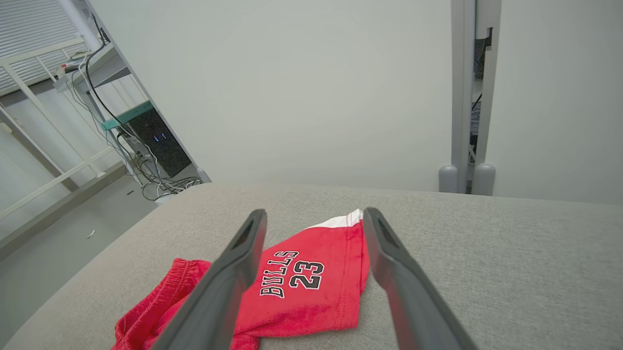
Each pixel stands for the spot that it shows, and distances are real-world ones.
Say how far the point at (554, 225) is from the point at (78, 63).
174.6 cm

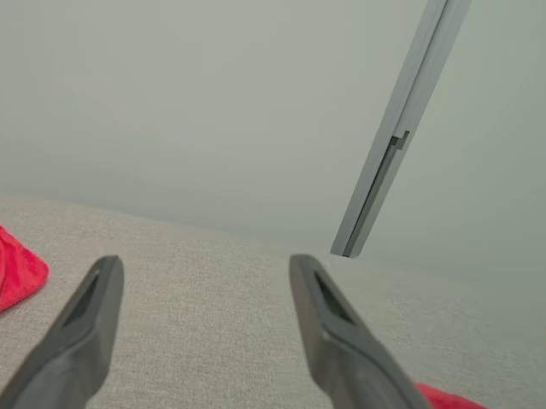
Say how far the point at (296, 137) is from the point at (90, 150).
36.9 cm

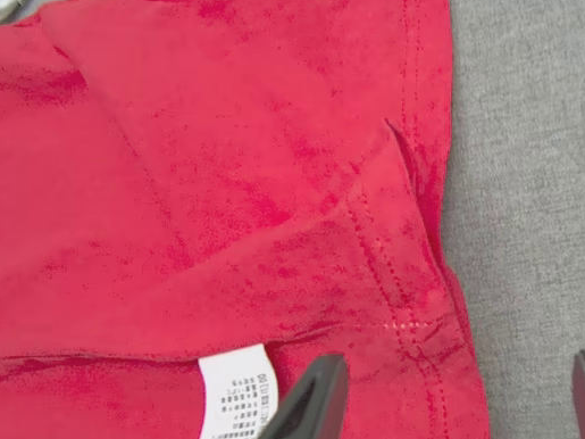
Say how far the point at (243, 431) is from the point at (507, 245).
9.6 cm

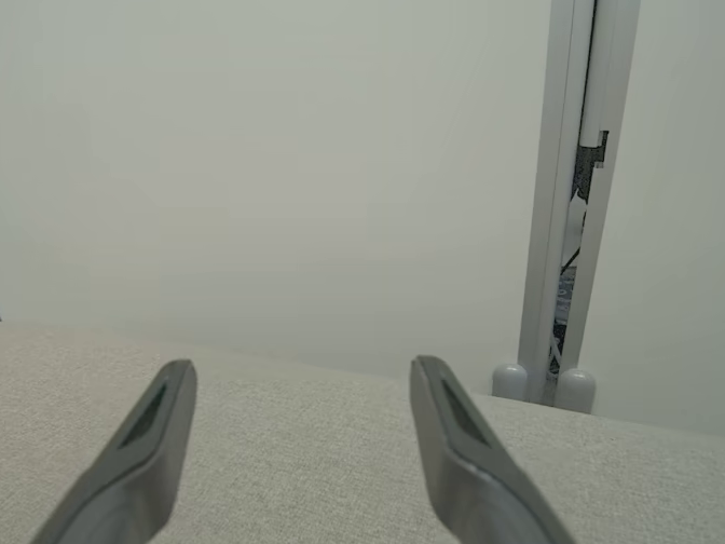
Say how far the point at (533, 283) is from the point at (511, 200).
9.7 cm

